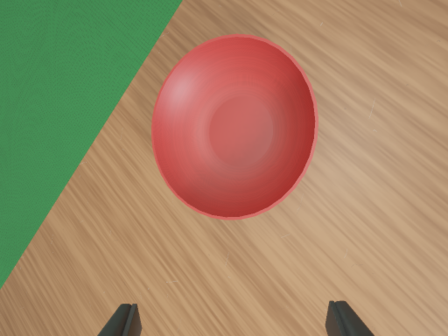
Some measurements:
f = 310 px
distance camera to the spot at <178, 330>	16.1 inches
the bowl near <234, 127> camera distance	14.3 inches
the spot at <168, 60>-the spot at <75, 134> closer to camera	the spot at <168, 60>
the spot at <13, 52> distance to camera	65.4 inches
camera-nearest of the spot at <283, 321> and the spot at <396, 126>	the spot at <396, 126>
